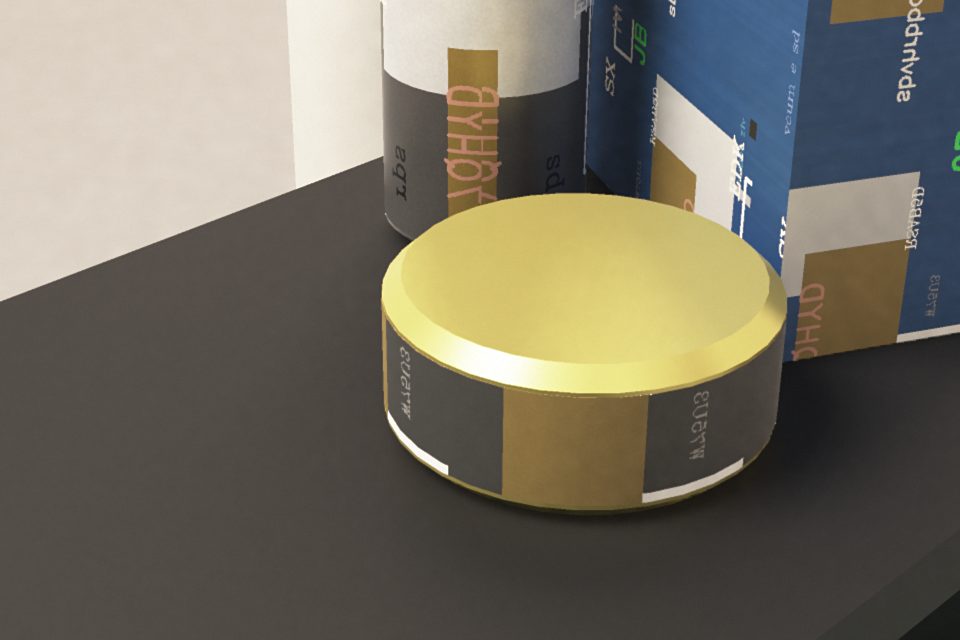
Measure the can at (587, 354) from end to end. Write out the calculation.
True span: about 8.2 cm
Edge pixels: (383, 354), (782, 354)
Span in the image = 782 - 383 = 399 px
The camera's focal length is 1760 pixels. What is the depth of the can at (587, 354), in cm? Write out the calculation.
Depth = focal length * true span / span in the image = 1760 * 8.2 / 399 = 36.2 cm
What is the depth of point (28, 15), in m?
4.357
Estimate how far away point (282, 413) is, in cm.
38.4
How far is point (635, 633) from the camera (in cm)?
31.9
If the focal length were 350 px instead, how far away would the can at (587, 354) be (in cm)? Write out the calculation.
Depth = focal length * true span / span in the image = 350 * 8.2 / 399 = 7.2 cm
